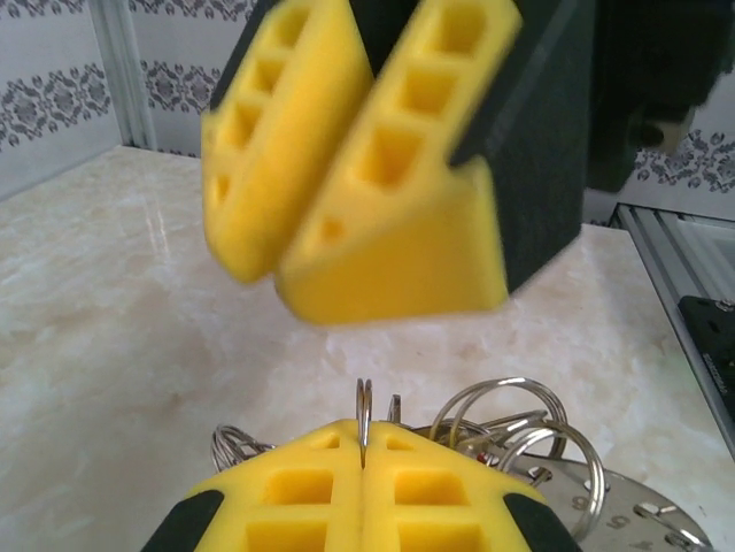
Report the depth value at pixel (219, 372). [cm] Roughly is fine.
I'd estimate 32 cm.
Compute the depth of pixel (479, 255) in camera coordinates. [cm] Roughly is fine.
Around 7 cm.
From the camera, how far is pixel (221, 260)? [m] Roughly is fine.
Looks like 0.09 m.
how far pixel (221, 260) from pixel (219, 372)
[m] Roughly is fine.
About 0.25 m, straight-line.
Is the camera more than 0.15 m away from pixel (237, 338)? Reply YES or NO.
YES
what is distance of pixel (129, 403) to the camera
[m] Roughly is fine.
0.30 m, roughly.
